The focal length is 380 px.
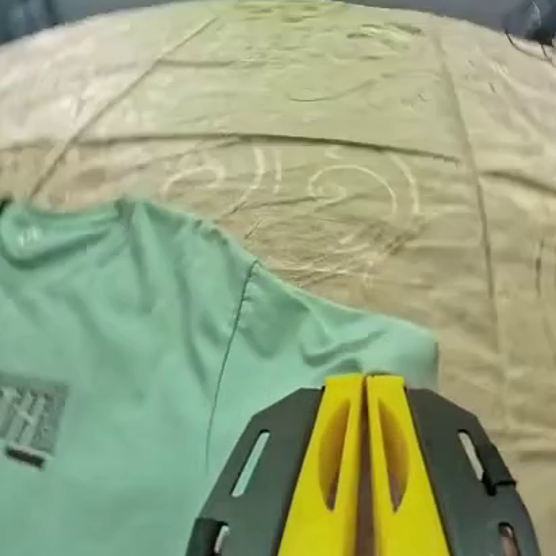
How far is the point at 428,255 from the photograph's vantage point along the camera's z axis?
0.346 m

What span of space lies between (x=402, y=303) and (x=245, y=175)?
22.3cm

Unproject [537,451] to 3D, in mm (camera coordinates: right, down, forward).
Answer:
(205, 128, 227)

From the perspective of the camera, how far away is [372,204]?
385mm

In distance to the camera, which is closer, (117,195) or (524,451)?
(524,451)

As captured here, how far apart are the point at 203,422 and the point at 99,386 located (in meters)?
0.094

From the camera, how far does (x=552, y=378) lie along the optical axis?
10.49 inches

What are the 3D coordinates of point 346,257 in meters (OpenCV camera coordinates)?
(0.061, -0.019, 0.343)

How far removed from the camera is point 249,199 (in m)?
0.396

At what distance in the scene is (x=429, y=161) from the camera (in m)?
0.434

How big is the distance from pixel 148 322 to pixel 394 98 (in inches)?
18.70

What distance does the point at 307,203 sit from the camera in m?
0.388

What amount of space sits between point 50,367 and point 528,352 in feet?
1.372

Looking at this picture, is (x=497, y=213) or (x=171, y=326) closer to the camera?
(x=171, y=326)

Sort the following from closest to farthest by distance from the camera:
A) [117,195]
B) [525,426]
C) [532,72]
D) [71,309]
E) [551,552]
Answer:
[551,552], [525,426], [71,309], [117,195], [532,72]

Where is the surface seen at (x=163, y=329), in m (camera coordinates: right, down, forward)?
(-0.095, 0.038, 0.309)

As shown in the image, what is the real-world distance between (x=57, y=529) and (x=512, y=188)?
0.573m

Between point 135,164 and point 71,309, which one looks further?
point 135,164

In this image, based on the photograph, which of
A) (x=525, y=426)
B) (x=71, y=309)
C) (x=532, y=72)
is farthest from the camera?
(x=532, y=72)

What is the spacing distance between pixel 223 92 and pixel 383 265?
39.3cm

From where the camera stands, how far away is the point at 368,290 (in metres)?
0.321

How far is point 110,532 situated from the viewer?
0.689 feet

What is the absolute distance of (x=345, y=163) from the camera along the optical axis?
1.405 feet
